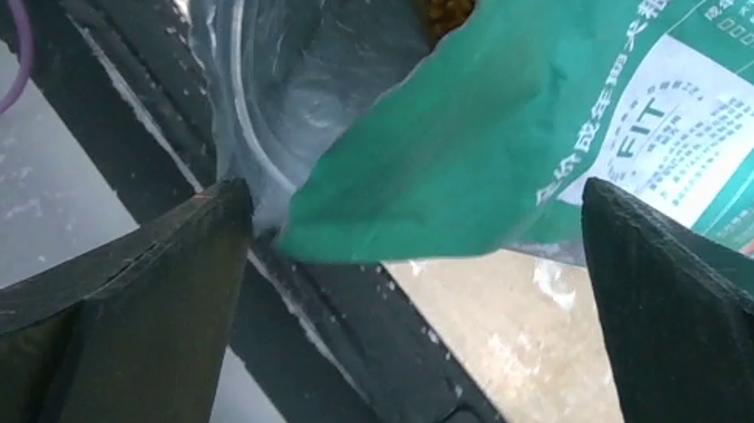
Measured left/right from the fingertips, the teal-green pouch @ column 648, row 62 sits 5.9 cm to the right.
Depth-wise, along the approach, the teal-green pouch @ column 648, row 62 lies in front of the fingers by 4.1 cm.
